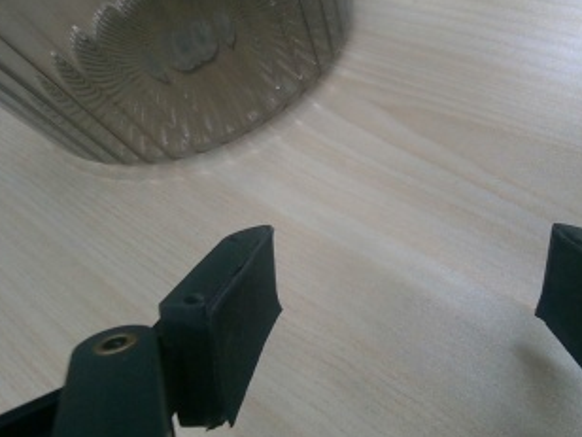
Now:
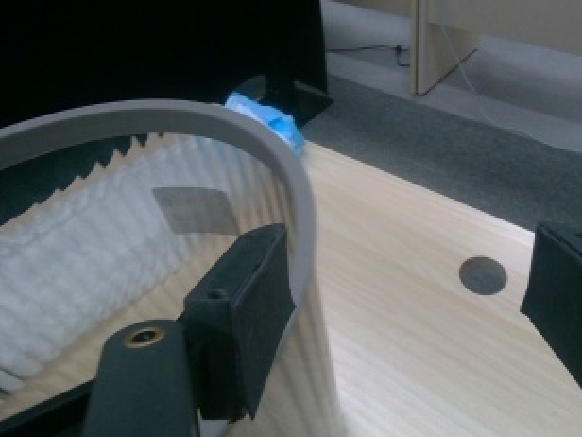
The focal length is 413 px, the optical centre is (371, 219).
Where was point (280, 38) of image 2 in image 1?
out of view
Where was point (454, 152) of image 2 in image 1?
out of view
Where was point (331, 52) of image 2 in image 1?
out of view
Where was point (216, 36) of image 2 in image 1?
out of view
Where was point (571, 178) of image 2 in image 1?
out of view
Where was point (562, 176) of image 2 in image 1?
out of view
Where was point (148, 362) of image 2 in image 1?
on the gripper
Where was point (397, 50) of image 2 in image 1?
out of view
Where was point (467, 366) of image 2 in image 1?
out of view
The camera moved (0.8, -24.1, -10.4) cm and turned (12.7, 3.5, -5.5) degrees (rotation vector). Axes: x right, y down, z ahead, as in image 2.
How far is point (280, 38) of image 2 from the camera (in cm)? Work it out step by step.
In image 1: out of view, so can't triangulate
Estimated depth ≈ 153.5 cm
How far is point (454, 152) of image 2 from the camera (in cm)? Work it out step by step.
In image 1: out of view, so can't triangulate
Estimated depth ≈ 158.1 cm
